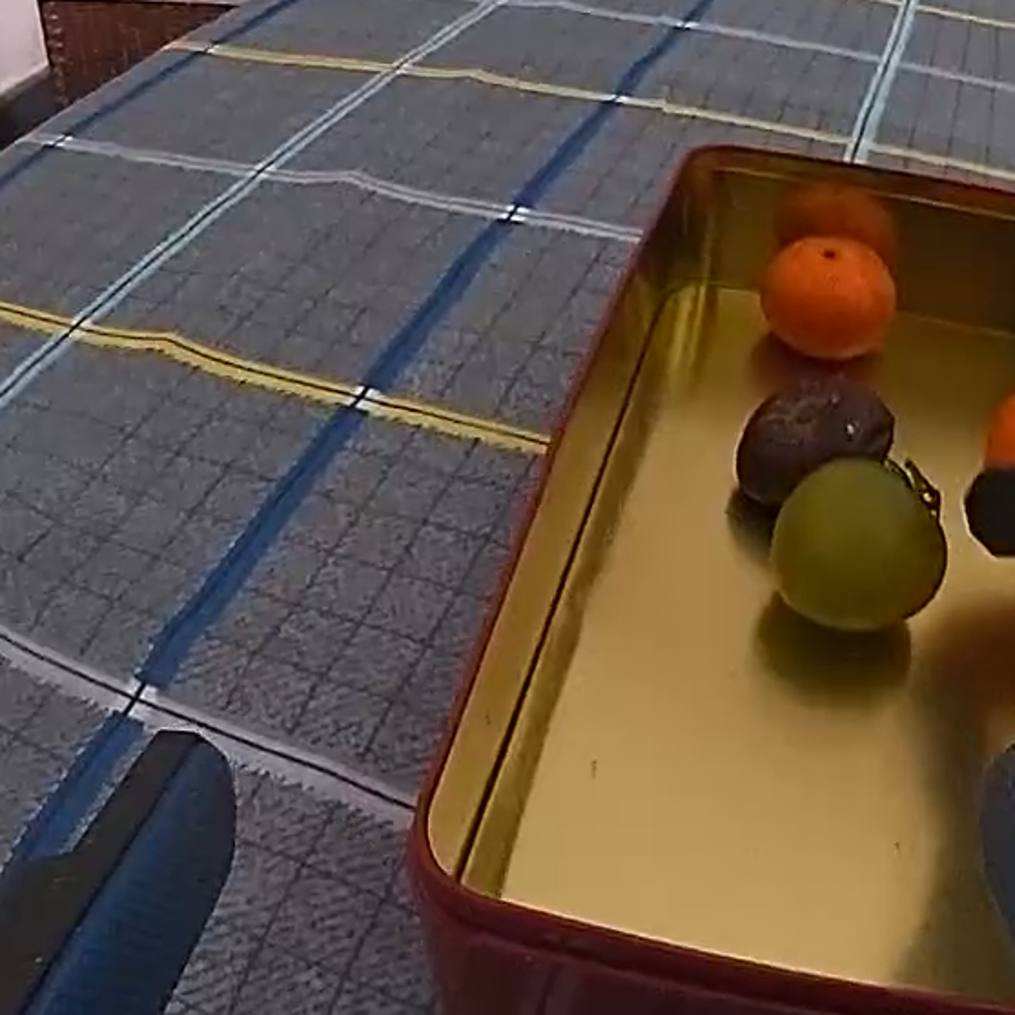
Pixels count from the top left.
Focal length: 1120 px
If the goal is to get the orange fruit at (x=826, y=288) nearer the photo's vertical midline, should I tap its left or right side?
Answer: right
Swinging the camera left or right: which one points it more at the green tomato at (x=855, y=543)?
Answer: right
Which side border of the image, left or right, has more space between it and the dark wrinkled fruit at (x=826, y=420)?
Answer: left
